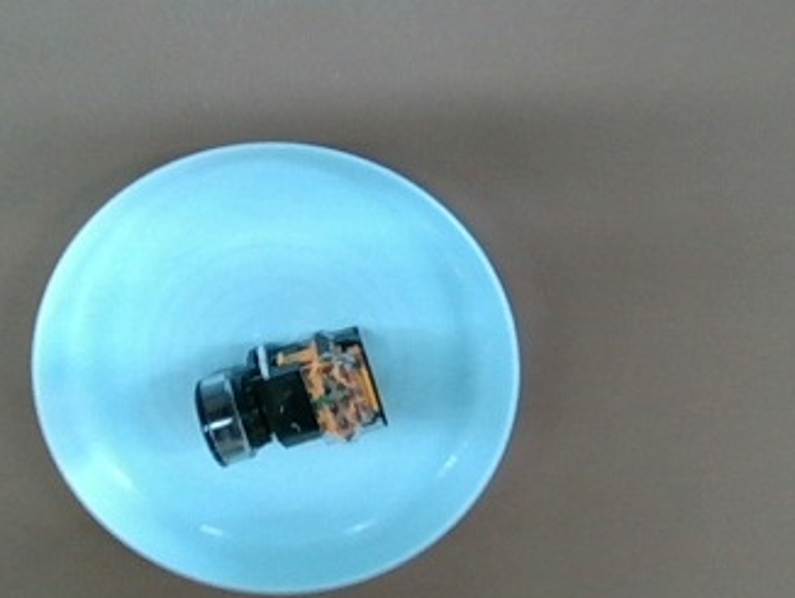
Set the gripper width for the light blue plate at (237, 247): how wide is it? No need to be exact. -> Just about 7 in.
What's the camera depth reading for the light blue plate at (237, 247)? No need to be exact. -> Roughly 14 in.
